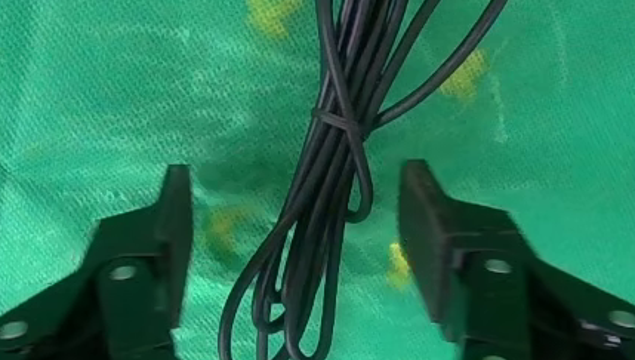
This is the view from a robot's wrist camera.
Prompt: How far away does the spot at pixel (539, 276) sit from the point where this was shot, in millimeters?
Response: 121 millimeters from the camera.

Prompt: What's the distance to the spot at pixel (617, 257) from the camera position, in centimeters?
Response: The camera is 22 centimeters from the spot at pixel (617, 257).

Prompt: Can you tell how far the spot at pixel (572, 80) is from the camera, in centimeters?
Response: 19 centimeters or so.

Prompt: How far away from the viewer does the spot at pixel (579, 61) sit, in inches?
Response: 7 inches or so.

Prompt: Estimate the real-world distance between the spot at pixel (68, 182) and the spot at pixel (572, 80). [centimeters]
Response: It comes to 14 centimeters.

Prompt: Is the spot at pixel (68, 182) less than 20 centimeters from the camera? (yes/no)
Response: yes

